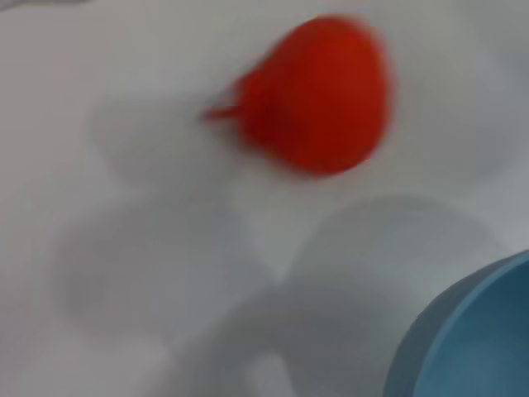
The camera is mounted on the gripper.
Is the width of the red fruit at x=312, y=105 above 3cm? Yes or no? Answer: yes
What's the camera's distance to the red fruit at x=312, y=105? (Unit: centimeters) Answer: 25.8cm
